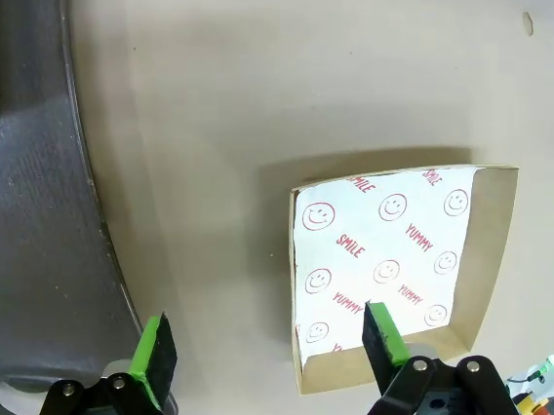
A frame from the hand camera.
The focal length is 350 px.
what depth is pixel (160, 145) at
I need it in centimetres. That's 17.0 centimetres.
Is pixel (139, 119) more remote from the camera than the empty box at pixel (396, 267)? No
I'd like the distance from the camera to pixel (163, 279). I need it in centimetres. Looks like 19.9 centimetres.
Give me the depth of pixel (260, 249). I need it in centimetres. Around 20.0 centimetres.
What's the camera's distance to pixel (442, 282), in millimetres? Roughly 225 millimetres.
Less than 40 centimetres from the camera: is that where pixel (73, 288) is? Yes
